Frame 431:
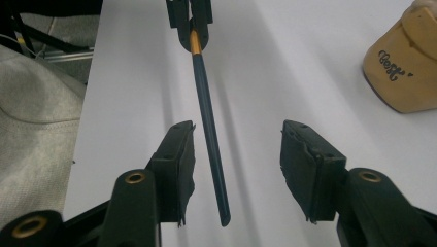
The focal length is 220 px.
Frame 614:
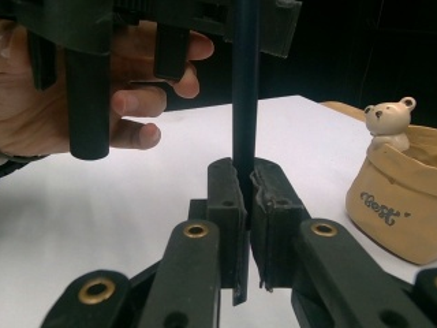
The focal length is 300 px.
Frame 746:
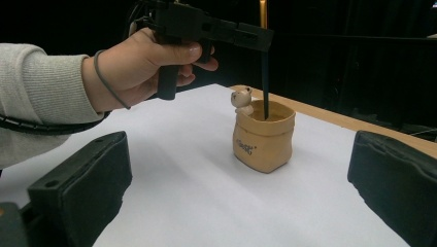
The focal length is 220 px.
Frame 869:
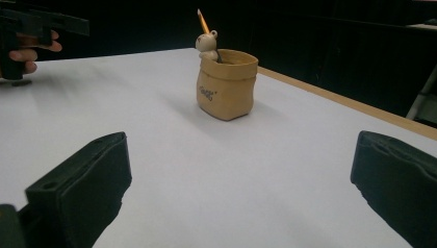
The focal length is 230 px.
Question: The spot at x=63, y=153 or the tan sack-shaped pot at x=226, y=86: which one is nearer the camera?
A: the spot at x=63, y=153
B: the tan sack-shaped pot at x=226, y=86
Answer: A

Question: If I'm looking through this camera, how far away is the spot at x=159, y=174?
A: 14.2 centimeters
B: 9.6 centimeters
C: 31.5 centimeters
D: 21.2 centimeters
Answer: D

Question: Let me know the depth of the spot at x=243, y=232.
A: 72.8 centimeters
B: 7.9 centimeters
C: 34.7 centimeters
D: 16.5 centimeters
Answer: D

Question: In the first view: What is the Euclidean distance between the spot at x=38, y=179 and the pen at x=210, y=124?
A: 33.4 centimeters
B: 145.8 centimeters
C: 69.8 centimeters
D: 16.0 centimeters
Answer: D

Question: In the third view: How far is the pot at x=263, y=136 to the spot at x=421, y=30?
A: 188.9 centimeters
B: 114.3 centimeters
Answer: A

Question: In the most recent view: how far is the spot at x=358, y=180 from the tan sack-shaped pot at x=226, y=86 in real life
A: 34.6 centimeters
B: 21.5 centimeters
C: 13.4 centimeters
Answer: B

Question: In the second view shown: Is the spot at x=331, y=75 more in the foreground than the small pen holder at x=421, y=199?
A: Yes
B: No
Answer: B

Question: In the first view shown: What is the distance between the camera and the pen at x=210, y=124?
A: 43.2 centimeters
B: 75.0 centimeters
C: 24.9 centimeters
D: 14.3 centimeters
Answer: D

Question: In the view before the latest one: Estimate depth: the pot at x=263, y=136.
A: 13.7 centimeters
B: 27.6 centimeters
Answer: B

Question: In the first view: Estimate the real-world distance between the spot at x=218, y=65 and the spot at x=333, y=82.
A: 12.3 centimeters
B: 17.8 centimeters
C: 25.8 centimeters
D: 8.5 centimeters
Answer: A

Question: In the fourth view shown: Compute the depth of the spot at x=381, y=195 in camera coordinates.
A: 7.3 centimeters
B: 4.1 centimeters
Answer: A

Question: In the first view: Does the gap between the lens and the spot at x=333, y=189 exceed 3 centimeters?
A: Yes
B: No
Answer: A

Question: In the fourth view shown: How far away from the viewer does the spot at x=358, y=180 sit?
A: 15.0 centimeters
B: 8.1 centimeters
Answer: B

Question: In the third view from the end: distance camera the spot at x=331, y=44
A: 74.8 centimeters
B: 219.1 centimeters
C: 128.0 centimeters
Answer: C

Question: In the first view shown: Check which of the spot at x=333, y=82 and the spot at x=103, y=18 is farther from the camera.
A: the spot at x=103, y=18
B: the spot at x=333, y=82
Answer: A

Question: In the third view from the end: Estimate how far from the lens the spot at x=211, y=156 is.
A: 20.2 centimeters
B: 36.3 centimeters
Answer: B

